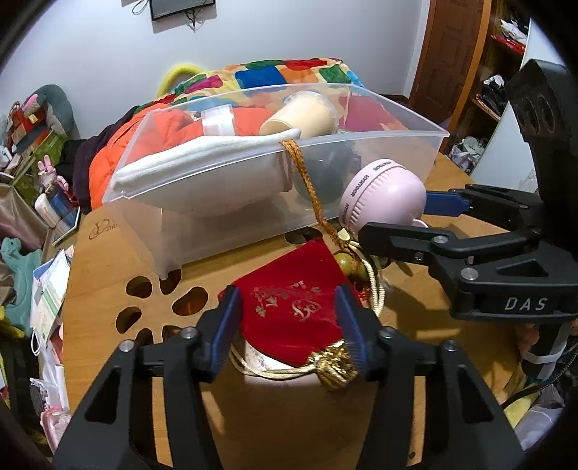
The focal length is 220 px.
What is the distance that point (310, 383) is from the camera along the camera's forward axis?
10.0 centimetres

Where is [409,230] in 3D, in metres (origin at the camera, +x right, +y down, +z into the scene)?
(0.060, -0.002, 0.100)

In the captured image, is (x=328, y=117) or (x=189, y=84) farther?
(x=189, y=84)

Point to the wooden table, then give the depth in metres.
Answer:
(108, 260), 0.148 metres

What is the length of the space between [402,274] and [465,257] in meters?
0.077

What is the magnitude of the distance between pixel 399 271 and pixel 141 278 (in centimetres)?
19.4

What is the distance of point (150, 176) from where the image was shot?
8.8 cm

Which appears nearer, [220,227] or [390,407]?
[390,407]

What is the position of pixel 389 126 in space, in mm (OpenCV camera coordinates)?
(111, -119, 209)

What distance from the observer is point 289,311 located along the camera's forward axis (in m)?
0.113

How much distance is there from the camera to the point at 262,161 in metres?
0.107

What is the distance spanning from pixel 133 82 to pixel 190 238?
5.338 feet

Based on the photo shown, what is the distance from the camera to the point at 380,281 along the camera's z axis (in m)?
0.136

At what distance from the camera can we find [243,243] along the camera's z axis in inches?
6.07

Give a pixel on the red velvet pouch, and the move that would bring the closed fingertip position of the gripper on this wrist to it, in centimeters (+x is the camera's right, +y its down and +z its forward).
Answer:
[289, 311], offset (0.0, 0.7, -1.8)

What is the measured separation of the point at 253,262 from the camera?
15.2 centimetres

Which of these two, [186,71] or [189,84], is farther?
[186,71]

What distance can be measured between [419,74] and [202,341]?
2.547 metres

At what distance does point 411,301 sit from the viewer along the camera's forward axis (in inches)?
5.08
